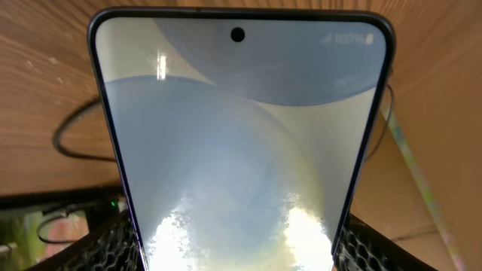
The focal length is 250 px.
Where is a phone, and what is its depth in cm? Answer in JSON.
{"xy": [242, 89], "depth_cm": 6.5}
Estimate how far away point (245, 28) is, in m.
0.059
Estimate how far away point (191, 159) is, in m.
0.074
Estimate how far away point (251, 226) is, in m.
0.087
